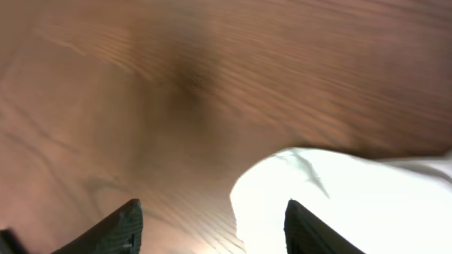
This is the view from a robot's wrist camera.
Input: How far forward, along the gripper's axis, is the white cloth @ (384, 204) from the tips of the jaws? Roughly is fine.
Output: Something like 0.13 m.
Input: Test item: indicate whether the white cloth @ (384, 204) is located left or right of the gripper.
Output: Looks like right.
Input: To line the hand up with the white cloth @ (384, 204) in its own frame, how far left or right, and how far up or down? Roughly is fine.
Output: You'd move 0.18 m right and 0.10 m down.
